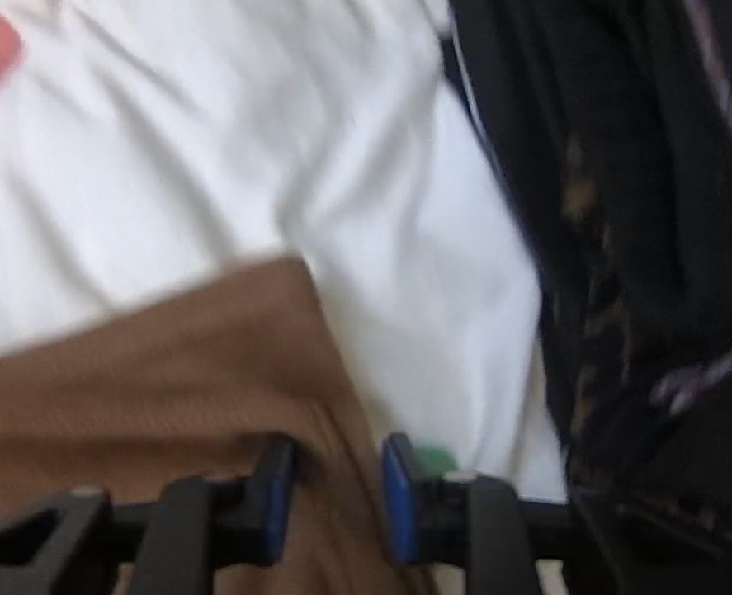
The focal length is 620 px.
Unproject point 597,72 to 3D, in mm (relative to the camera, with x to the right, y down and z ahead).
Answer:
(79, -76, 186)

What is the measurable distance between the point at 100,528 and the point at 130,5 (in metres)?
0.210

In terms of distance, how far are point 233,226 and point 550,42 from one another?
13.9 centimetres

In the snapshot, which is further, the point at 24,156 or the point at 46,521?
the point at 24,156

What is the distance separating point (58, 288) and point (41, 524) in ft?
0.399

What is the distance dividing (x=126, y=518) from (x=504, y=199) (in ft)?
0.613

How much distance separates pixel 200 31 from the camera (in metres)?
0.217

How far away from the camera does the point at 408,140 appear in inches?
9.25

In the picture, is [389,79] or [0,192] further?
[389,79]

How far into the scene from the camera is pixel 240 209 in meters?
0.206

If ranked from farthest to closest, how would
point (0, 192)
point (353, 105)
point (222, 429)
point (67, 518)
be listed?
point (353, 105) → point (0, 192) → point (222, 429) → point (67, 518)

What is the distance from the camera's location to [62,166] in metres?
0.191

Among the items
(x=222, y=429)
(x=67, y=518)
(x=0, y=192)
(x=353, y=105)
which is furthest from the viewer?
(x=353, y=105)

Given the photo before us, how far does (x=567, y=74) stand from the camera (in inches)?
7.98

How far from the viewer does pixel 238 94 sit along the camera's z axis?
0.216 metres

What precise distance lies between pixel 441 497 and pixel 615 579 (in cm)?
3.7

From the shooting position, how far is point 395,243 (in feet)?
0.721

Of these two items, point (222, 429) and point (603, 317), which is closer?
point (222, 429)

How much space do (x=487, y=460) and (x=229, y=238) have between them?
11.4cm

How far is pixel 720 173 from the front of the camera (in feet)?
0.486

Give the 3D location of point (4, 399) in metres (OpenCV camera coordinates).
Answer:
(-0.099, 0.028, 0.145)

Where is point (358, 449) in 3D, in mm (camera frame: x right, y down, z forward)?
(-2, 39, 152)

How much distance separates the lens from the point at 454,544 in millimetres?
93
